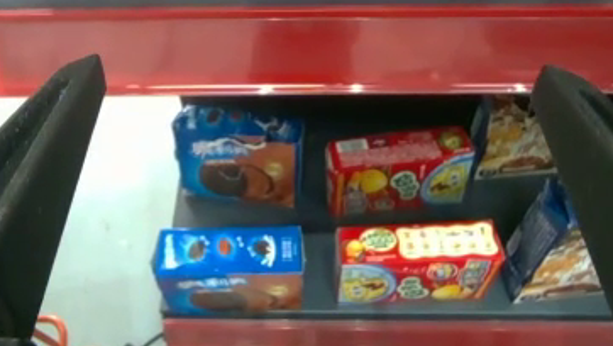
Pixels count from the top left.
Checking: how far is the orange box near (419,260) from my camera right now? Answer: about 46.1 cm
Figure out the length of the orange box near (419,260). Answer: about 13.9 cm
